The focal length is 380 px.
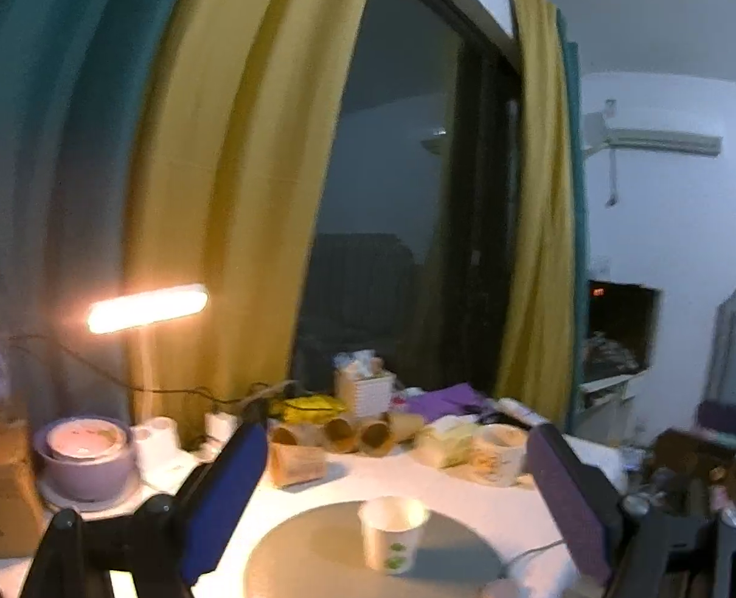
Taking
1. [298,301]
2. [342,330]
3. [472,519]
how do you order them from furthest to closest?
[342,330] > [298,301] > [472,519]

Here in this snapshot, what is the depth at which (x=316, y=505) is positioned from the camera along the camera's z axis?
0.484m

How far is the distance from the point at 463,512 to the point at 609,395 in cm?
138.3

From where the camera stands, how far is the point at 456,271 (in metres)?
1.396

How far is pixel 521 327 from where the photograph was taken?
1.286m

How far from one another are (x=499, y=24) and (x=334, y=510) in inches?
68.17

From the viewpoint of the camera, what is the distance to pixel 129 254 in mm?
448

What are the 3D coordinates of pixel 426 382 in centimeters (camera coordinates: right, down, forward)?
(23.2, 33.2, 144.2)

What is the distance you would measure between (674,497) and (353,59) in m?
2.434

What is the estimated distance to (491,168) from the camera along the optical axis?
1.337 metres

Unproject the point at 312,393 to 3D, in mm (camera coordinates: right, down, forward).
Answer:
(-124, 209, 804)

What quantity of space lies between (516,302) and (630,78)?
2040mm

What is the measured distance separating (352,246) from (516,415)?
0.627m

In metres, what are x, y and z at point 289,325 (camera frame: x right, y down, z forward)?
(-0.148, 0.049, 0.689)

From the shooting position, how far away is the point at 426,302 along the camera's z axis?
1392 mm

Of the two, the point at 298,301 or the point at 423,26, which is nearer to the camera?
the point at 298,301

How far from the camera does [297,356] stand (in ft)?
3.023

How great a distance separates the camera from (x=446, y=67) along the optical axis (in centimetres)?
126.3

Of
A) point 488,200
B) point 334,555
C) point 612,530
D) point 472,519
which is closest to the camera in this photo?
point 612,530

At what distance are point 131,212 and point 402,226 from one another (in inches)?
35.82

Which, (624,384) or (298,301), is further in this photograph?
(624,384)

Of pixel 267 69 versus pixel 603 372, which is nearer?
pixel 267 69

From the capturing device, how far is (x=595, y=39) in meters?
1.635
